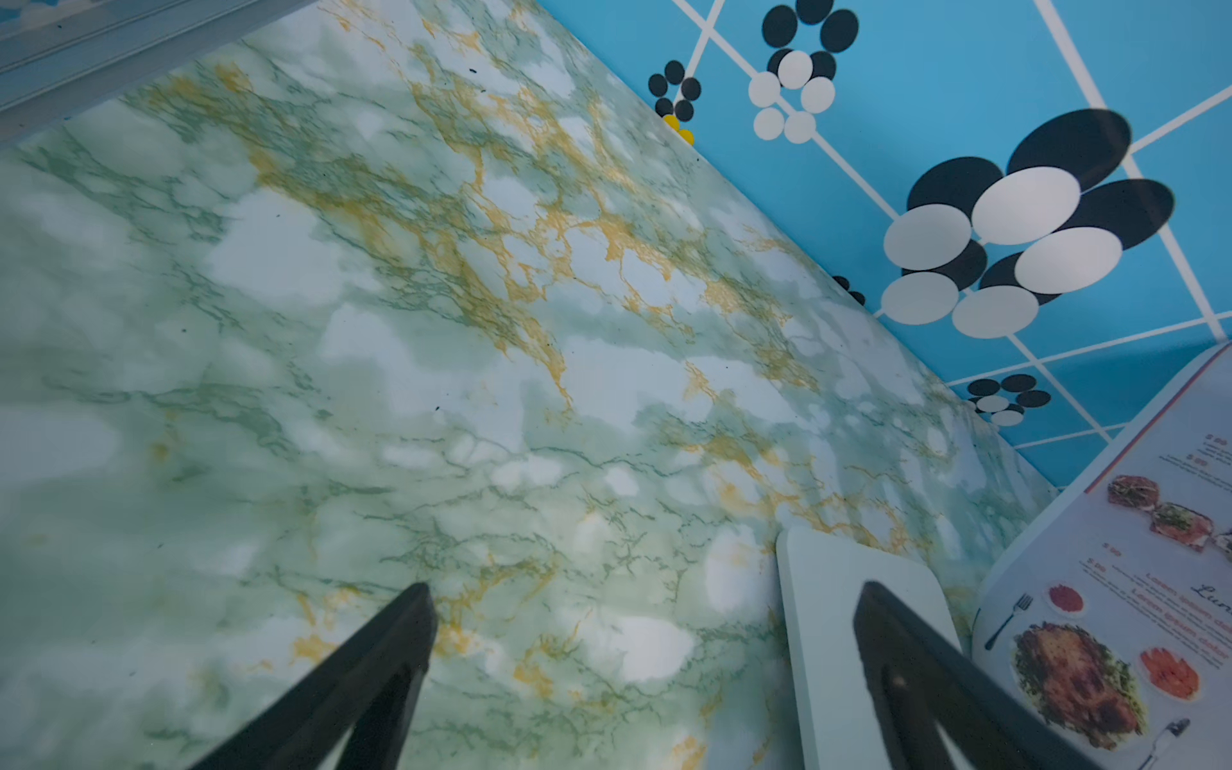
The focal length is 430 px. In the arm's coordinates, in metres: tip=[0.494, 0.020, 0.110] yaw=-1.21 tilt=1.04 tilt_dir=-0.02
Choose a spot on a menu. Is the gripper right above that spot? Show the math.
Menu: at (1101, 634)
Going straight down, the gripper lands at: (508, 598)
Offset right in the image ≈ 0.330 m
Offset up in the image ≈ -0.022 m
Image right, in the arm's axes = (cos(yaw), sin(yaw)) = (cos(-1.21), sin(-1.21)) = (0.353, -0.936)
Image up, in the arm's axes = (-sin(yaw), cos(yaw)) = (0.936, 0.353)
Move = offset right · image right + offset up · image up = 0.330 · (0.353, -0.936) + (-0.022) · (0.936, 0.353) = (0.096, -0.317) m
New position = tip + move = (0.494, 0.020) + (0.096, -0.317) = (0.590, -0.297) m
Distance to move = √(0.096² + (-0.317)²) = 0.331 m
Lined up (within 0.02 m)? 0.331 ≥ 0.02, so no
